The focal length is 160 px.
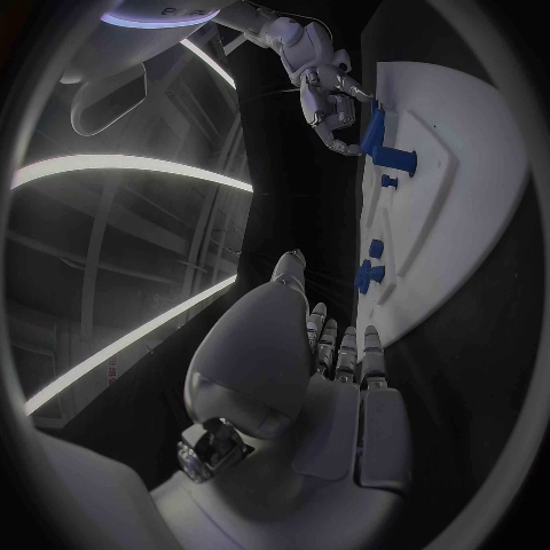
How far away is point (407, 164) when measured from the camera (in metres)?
0.091
